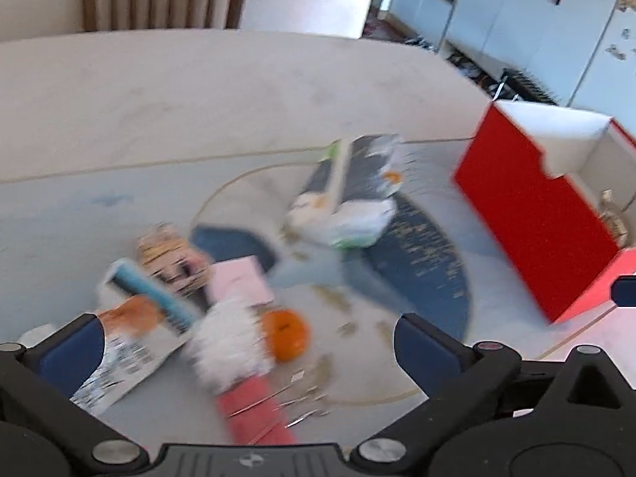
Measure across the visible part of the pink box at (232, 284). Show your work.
True span ≈ 4.5 cm
Endpoints: (207, 290), (266, 278)
Apparent span = sqrt((266 - 207)^2 + (290 - 278)^2) = 60 px
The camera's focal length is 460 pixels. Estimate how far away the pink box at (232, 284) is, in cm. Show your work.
Depth = focal length * true span / apparent span = 460 * 4.5 / 60 = 34.5 cm
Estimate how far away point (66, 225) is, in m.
0.352
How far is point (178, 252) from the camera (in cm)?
31.2
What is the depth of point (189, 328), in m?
0.296
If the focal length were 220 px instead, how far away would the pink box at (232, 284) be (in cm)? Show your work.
Depth = focal length * true span / apparent span = 220 * 4.5 / 60 = 16.5 cm
